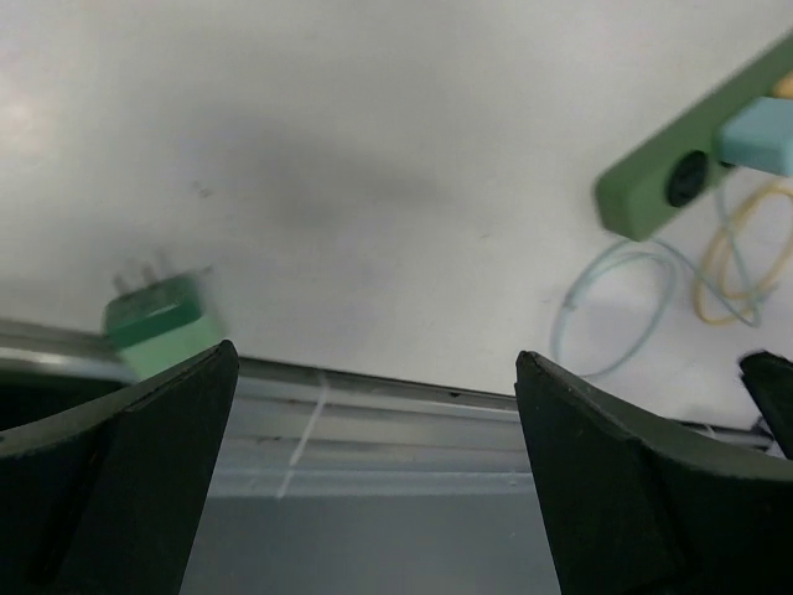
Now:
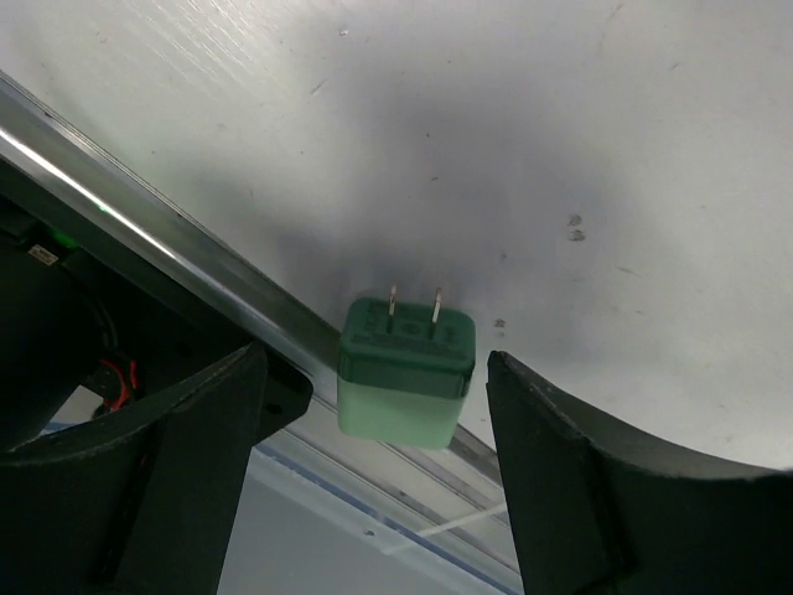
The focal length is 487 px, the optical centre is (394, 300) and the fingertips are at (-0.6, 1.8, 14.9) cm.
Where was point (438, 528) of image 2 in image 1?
[298, 449]
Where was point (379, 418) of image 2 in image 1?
[160, 362]
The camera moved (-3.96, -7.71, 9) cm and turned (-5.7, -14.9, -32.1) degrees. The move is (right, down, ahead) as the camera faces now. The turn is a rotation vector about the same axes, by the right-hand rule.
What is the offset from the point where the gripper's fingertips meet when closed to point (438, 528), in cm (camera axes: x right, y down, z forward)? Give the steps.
Match in image 1: (298, 449)
Lens distortion: small
With the camera's turn undone = (298, 449) rotated by (5.7, 14.9, 32.1) degrees = (372, 360)
Disparity in y = 360 - 528 = -168 px
Pixels from centre = 360 - 300 = 60 px
Depth = (focal length * move down - pixels from centre * move ahead) / disparity = (487 * (-7.71) - 60 * 9) / (-168) = (-3754.77 - 540) / (-168) = -4294.77 / (-168) = 25.6 cm
Right of the camera ~ 2.3 cm
Down from the camera ~ 12.1 cm
Offset = (right, down, depth) - fingertips = (2.3, 12.1, 25.6) - (-0.6, 1.8, 14.9) = (2.9, 10.3, 10.7) cm
Would the fingertips close on that exact spot? no
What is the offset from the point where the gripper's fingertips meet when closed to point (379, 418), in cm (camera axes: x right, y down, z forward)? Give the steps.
Match in image 1: (160, 362)
Lens distortion: small
With the camera's turn undone = (160, 362) rotated by (5.7, 14.9, 32.1) degrees = (310, 222)
Disparity in y = 222 - 418 = -196 px
Pixels from centre = 222 - 300 = -78 px
Depth = (focal length * move down - pixels from centre * move ahead) / disparity = (487 * (-7.71) - (-78) * 9) / (-196) = (-3754.77 - (-702)) / (-196) = -3052.77 / (-196) = 15.6 cm
Right of the camera = (x - centre x) * depth / focal length = (379 - 394) * 15.6 / 487 = -0.5 cm
Down from the camera = (y - centre y) * depth / focal length = (418 - 300) * 15.6 / 487 = 3.8 cm
Offset = (right, down, depth) - fingertips = (-0.5, 3.8, 15.6) - (-0.6, 1.8, 14.9) = (0.1, 2.0, 0.7) cm
Would the fingertips close on that exact spot? no
